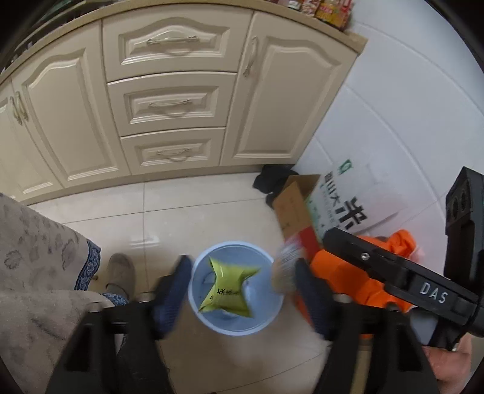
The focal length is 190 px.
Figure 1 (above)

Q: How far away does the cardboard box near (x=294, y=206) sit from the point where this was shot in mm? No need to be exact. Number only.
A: 809
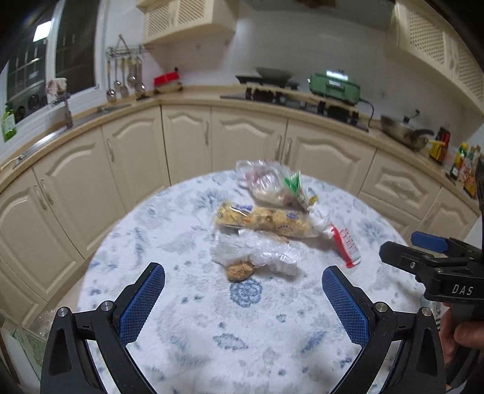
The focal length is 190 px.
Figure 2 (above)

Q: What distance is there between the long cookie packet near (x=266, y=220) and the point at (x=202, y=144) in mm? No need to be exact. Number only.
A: 969
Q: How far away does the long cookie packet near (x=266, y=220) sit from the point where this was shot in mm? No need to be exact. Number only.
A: 303
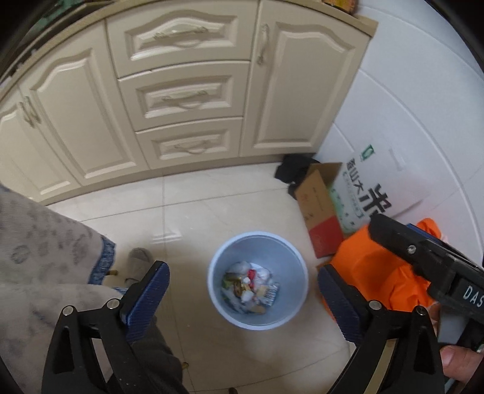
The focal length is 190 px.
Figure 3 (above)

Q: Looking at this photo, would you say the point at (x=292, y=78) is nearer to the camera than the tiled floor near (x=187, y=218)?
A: yes
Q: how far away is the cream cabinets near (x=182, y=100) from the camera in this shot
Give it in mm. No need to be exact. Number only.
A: 453
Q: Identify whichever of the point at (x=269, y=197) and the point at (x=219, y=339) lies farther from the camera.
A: point at (x=269, y=197)
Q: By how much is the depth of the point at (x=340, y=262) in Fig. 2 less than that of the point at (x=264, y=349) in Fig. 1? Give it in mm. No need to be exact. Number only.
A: 324
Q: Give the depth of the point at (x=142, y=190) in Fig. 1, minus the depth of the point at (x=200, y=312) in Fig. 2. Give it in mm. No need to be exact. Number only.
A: 618
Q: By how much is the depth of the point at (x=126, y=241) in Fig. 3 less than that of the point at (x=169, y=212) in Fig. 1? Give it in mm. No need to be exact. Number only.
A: 196
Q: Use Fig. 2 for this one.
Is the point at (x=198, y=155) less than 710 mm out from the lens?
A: no
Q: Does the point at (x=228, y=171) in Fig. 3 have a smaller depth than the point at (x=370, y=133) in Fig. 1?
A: no
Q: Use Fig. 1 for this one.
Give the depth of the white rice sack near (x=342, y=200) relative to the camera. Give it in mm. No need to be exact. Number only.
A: 635
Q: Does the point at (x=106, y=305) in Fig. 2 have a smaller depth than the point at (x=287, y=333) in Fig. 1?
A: yes
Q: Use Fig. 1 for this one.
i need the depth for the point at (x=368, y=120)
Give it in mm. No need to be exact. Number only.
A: 501
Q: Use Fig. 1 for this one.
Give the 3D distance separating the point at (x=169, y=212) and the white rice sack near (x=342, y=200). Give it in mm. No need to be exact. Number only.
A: 716
